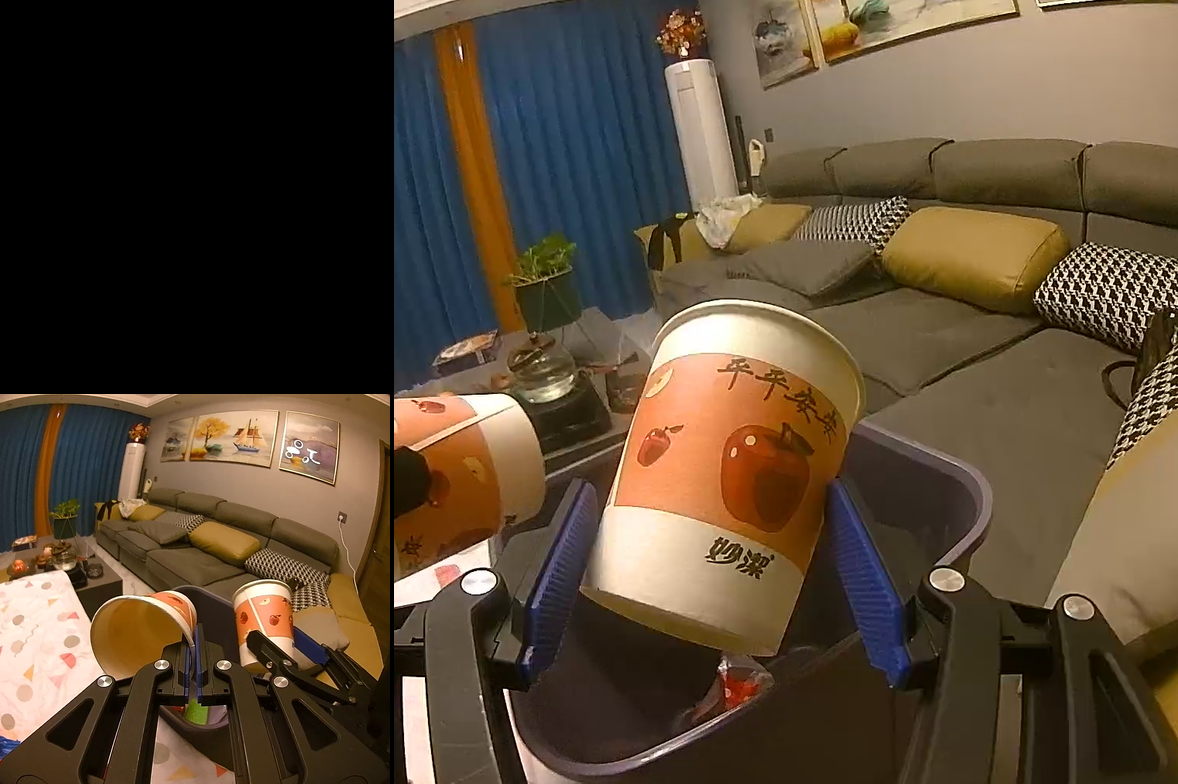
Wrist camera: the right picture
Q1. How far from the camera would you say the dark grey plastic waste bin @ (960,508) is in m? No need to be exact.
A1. 0.22 m

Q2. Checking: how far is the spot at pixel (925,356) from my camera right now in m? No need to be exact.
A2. 1.14 m

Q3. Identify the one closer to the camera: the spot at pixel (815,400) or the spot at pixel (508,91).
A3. the spot at pixel (815,400)

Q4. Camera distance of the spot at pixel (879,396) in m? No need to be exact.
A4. 1.14 m

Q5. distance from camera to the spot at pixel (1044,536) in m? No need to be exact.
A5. 0.54 m

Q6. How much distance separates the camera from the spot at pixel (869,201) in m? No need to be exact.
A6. 2.03 m

